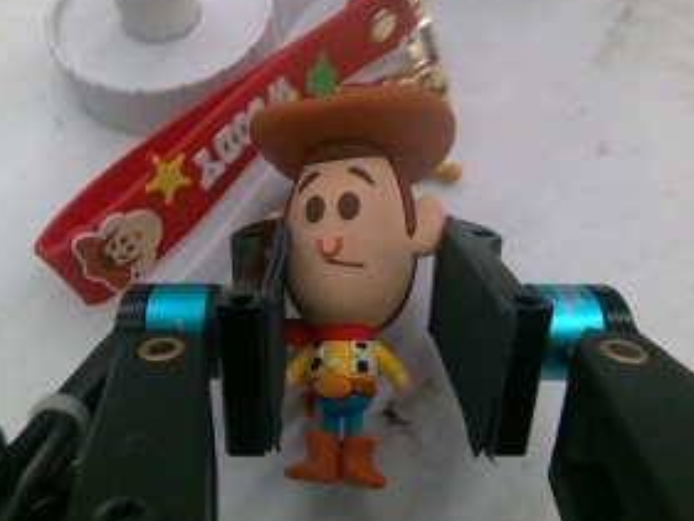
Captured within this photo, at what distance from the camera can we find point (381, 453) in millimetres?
104

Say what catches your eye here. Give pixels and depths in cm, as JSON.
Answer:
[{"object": "cowboy figure keychain", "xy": [351, 243], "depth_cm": 8.5}]

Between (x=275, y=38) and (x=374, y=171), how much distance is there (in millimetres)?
73

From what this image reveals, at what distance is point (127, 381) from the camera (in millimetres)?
60

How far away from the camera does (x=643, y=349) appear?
0.227 feet

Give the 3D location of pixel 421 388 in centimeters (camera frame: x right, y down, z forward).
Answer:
(1.5, 2.6, 11.0)

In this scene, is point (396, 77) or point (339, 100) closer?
point (339, 100)

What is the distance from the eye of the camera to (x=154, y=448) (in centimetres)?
5.1

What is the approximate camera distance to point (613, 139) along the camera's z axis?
14.1 centimetres

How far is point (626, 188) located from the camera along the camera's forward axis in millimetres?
134

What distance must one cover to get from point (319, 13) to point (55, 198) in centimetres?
9.0

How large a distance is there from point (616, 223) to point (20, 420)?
0.451 feet

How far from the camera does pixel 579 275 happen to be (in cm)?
12.3

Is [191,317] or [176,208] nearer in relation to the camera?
[191,317]

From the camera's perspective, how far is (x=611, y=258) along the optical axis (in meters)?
0.126

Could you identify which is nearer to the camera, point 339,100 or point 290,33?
point 339,100

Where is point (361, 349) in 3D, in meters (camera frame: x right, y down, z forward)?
(0.002, 0.014, 0.087)

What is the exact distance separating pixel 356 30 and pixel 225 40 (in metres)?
0.033
